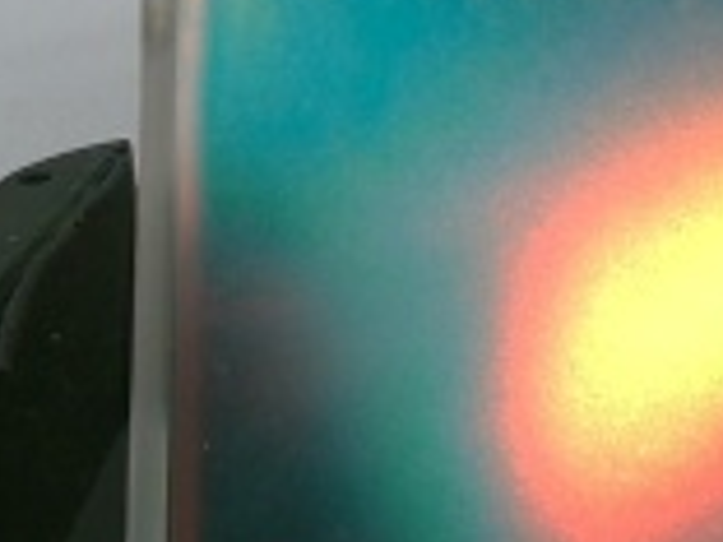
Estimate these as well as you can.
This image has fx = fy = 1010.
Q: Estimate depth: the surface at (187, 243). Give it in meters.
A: 0.09 meters
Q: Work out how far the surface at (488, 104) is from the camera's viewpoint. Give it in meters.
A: 0.09 meters
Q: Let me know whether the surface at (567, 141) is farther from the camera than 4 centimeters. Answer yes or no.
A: Yes
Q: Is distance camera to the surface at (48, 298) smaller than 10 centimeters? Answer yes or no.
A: Yes
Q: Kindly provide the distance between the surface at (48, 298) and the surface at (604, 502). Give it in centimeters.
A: 5 centimeters
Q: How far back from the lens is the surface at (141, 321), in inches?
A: 4 inches
